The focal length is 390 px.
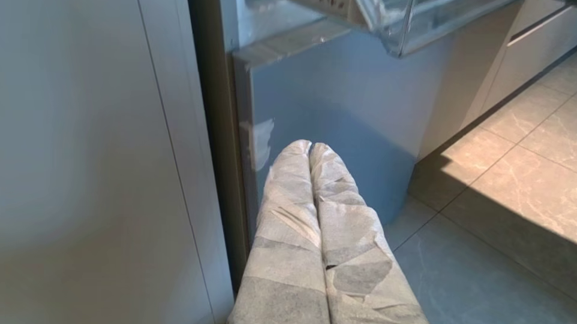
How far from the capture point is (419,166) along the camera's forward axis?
1.564 meters

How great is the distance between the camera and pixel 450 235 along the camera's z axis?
4.341ft

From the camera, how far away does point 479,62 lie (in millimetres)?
1334

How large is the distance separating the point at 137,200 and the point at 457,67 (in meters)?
1.020

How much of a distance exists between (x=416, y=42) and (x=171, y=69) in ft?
1.077

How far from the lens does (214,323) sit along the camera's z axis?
3.395ft

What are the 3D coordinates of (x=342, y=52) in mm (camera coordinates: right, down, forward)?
(88, -183, 668)

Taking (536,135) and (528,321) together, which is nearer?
(528,321)

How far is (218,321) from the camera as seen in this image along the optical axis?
104.5 cm

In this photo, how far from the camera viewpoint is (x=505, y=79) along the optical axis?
5.401 ft

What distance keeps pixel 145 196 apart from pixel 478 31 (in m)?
1.053

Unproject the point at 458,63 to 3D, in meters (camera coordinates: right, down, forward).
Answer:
(0.507, -0.297, 1.213)

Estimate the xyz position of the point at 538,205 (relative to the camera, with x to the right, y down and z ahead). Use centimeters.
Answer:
(88.6, 15.6, 142.7)

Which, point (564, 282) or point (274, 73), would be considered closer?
point (274, 73)

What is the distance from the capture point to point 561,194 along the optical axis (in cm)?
147.1

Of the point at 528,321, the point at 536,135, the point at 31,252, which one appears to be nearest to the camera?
the point at 31,252

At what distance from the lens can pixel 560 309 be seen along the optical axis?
1.134 m

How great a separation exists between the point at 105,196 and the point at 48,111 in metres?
0.165

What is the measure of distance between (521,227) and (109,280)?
4.236 feet

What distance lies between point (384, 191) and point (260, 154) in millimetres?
583

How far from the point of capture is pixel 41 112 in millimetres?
465

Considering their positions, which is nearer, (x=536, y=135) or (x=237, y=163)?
(x=237, y=163)

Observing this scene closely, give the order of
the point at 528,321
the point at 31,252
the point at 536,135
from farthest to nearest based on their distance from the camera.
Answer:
the point at 536,135 > the point at 528,321 > the point at 31,252
